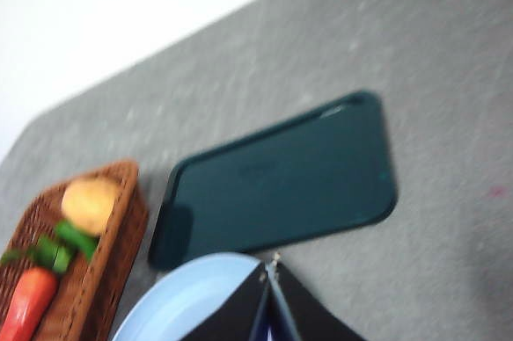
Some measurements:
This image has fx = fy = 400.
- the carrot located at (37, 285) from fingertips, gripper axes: Left: 27 centimeters; down: 19 centimeters; forward: 29 centimeters
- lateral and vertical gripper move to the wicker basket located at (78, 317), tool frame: Left: 17 centimeters; down: 15 centimeters
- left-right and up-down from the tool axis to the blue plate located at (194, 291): Left: 7 centimeters; down: 14 centimeters
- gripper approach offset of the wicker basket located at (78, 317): 18 centimeters
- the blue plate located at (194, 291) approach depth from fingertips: 20 centimeters
